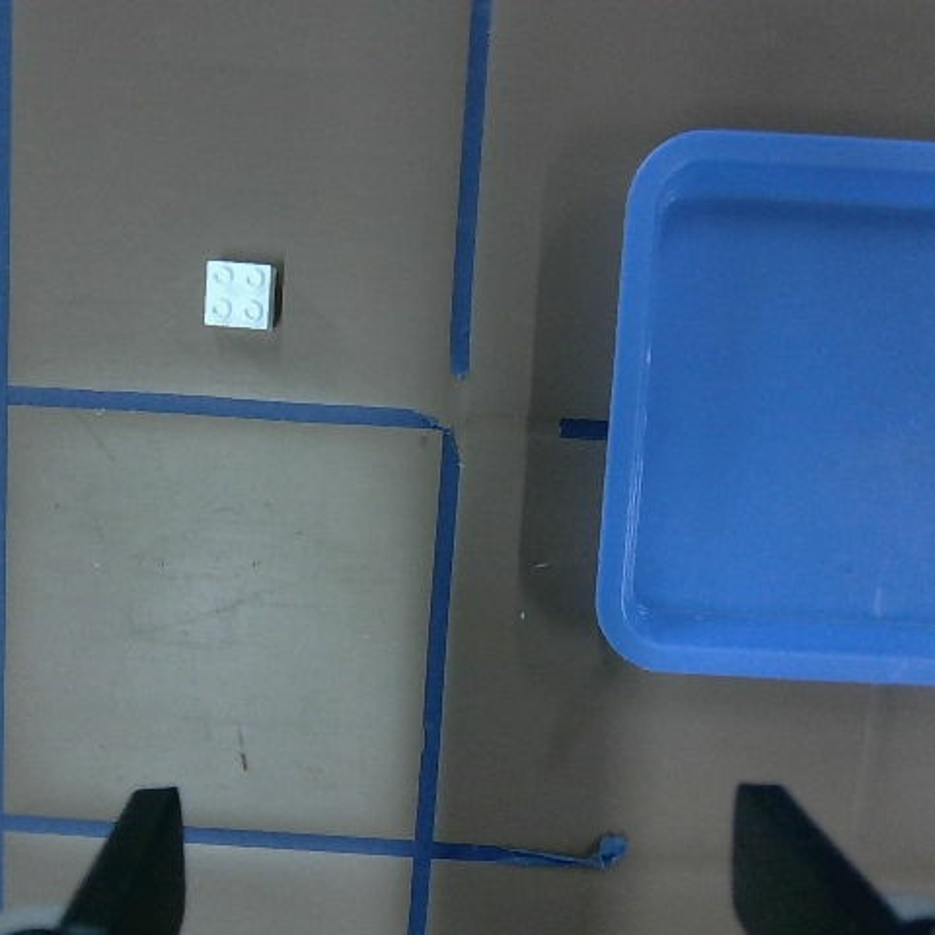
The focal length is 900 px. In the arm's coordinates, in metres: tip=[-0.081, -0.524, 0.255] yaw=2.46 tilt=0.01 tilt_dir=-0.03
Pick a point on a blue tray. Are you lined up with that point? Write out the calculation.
Blue tray: pixel (809, 482)
Going straight down, the gripper lands at: (428, 521)
Error right in the image ≈ 0.181 m
Error up in the image ≈ 0.017 m
Image right, in the arm's axes = (cos(yaw), sin(yaw)) = (cos(2.46), sin(2.46)) = (-0.777, 0.630)
Image up, in the arm's axes = (-sin(yaw), cos(yaw)) = (-0.630, -0.777)
Move = error right · image right + error up · image up = 0.181 · (-0.777, 0.630) + 0.017 · (-0.630, -0.777) = (-0.151, 0.101) m
New position = tip + move = (-0.081, -0.524) + (-0.151, 0.101) = (-0.232, -0.423) m
Distance to move = √((-0.151)² + 0.101²) = 0.182 m
Lined up (within 0.02 m)? 0.182 ≥ 0.02, so no
